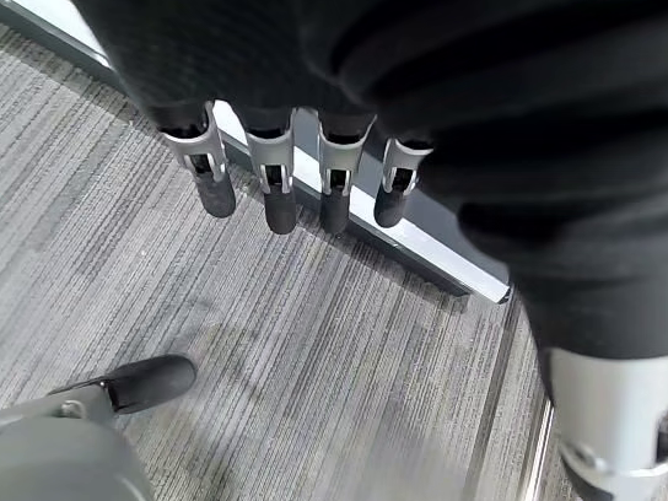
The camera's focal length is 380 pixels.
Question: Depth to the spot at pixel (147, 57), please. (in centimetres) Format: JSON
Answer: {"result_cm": 7.3}

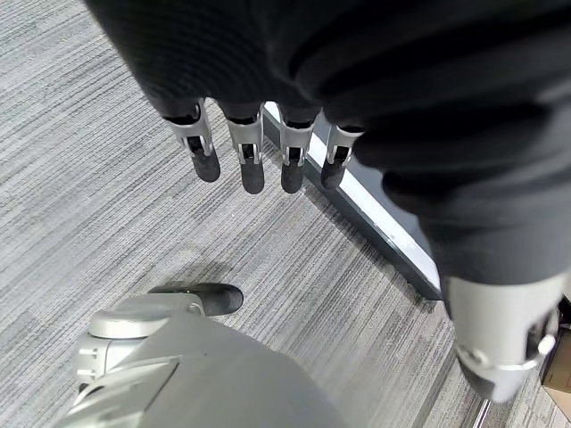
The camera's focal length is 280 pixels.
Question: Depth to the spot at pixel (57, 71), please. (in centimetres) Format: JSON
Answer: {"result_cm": 53.4}

